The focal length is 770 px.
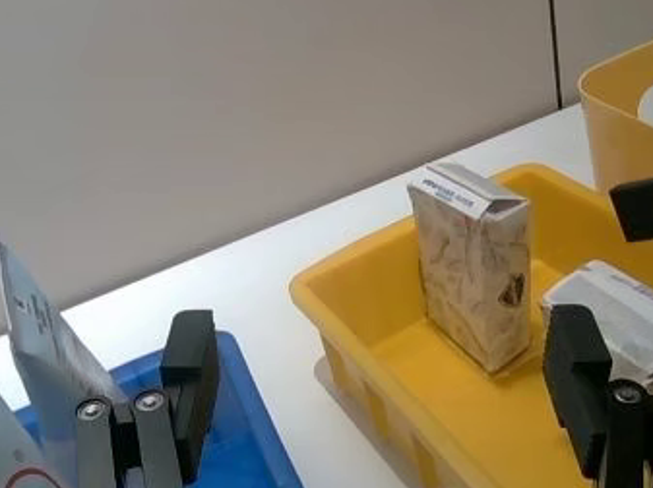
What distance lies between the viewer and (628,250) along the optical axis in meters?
0.416

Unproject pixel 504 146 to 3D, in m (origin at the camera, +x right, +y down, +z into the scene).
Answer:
(0.152, -0.084, 0.648)

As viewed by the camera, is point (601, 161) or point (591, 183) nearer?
point (601, 161)

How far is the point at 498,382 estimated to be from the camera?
414 millimetres

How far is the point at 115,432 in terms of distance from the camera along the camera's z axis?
0.467 ft

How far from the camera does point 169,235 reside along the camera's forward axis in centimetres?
60.9

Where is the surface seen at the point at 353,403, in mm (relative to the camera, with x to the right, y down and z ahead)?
(16, 90, 432)

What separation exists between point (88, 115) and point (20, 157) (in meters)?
0.055

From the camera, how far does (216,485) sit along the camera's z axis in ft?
1.335

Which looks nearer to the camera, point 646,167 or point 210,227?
point 646,167

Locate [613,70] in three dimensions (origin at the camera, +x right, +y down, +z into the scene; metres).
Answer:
(0.174, -0.105, 0.456)

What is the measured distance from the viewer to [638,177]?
41.9 centimetres

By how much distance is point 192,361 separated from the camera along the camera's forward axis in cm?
15.5

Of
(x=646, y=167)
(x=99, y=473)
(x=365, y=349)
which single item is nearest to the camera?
(x=99, y=473)

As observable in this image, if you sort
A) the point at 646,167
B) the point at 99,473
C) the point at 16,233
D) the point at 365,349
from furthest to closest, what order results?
the point at 16,233
the point at 646,167
the point at 365,349
the point at 99,473

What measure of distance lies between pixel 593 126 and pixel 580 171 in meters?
0.155

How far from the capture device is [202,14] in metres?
0.535

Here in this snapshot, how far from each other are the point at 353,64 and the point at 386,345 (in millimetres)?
242

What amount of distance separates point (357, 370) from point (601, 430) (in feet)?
0.752

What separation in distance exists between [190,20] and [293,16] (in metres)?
0.075

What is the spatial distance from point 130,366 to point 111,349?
0.162m

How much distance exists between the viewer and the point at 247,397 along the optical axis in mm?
373

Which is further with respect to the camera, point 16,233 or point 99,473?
point 16,233
